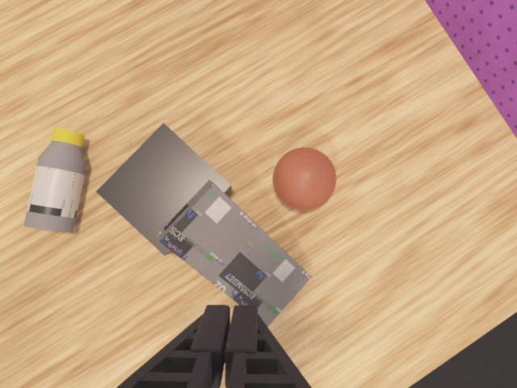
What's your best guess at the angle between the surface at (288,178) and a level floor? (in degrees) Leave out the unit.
38
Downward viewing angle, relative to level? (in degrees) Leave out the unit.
84
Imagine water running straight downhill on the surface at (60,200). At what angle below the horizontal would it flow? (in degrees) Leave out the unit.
39
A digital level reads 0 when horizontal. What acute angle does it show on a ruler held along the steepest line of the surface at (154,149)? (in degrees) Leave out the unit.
0
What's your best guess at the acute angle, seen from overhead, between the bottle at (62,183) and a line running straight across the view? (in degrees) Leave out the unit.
81
